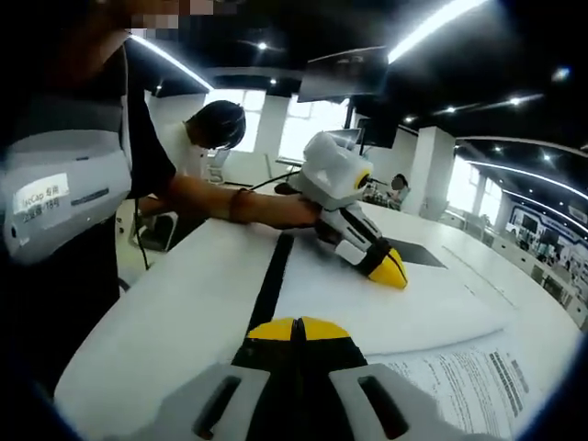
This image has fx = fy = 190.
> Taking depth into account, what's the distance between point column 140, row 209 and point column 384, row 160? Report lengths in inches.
197.4 inches.
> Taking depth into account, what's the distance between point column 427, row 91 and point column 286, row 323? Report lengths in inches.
159.7 inches.
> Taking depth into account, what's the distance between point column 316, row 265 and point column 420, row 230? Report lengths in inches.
20.5 inches.
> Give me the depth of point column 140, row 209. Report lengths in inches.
23.4 inches.
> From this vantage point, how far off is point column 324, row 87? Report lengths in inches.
35.6 inches.
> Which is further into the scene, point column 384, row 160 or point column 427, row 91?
Point column 384, row 160.
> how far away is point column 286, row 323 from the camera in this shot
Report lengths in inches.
3.9 inches.
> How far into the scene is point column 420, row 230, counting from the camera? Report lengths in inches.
22.3 inches.
